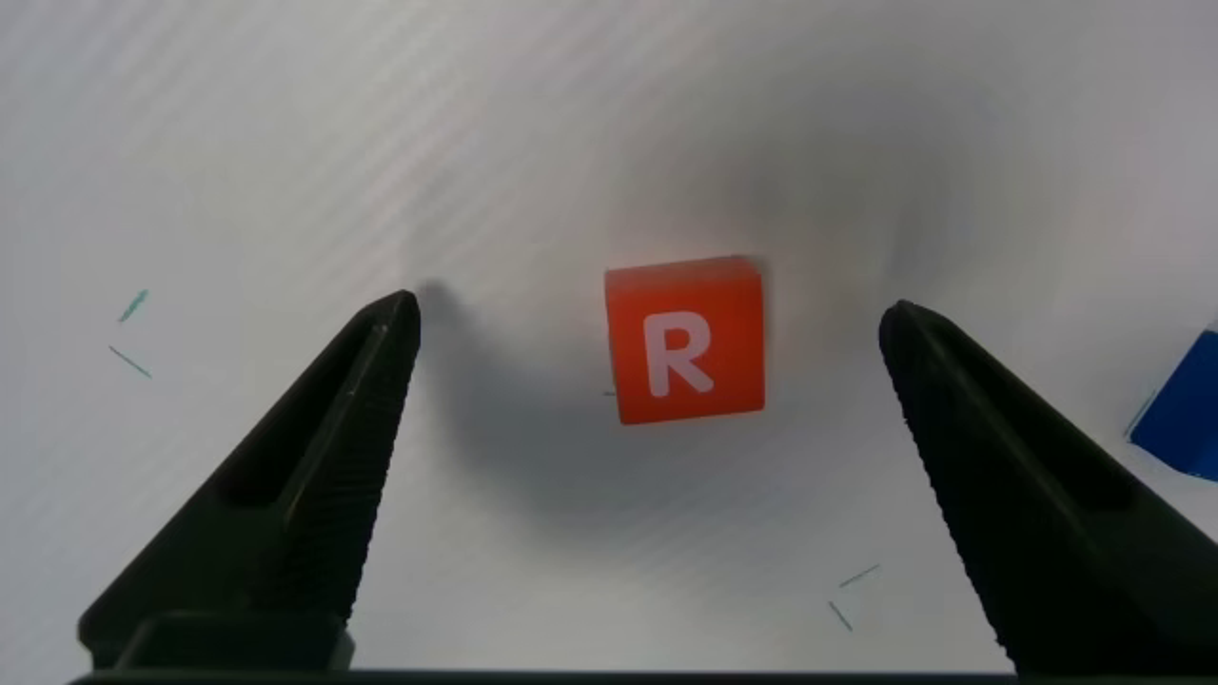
the block near (687, 305)_width ... 29 mm
the block near (687, 305) depth value ... 114 mm
